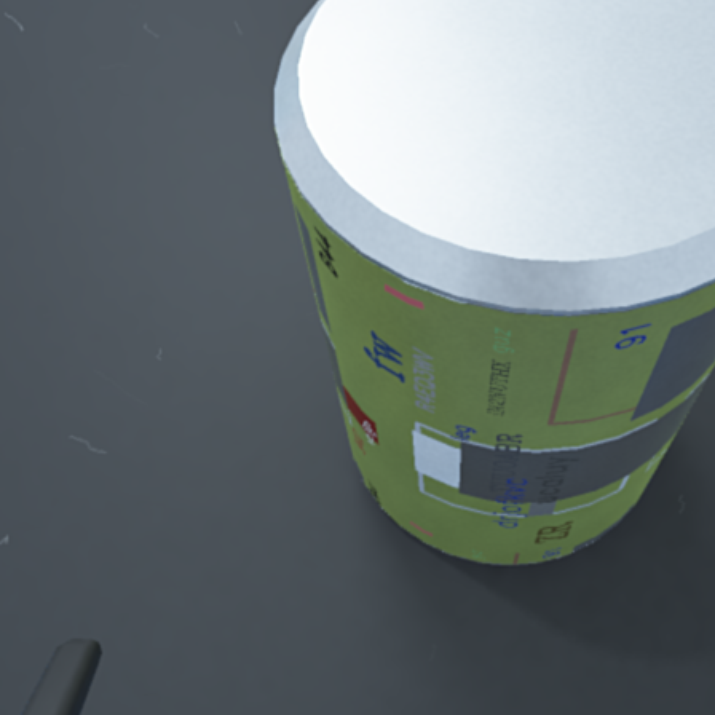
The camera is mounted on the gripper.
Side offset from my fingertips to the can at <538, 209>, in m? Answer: Something like 0.012 m right.
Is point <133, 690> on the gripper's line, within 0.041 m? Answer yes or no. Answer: No.
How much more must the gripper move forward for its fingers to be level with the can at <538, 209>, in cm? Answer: Around 3.0 cm to go.
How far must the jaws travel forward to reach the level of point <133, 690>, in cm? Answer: Approx. 4.5 cm.
